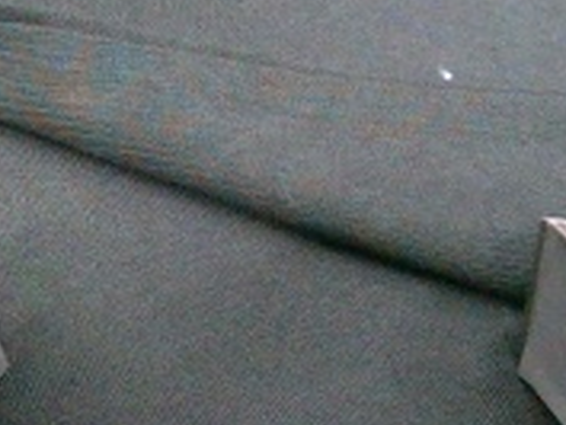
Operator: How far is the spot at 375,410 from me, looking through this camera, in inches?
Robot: approx. 5 inches
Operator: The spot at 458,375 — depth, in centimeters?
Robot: approx. 12 centimeters
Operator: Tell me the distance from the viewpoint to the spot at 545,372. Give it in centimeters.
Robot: approx. 10 centimeters
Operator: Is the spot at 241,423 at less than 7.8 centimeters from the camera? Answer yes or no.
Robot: no
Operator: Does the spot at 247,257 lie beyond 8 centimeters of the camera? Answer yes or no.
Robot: yes
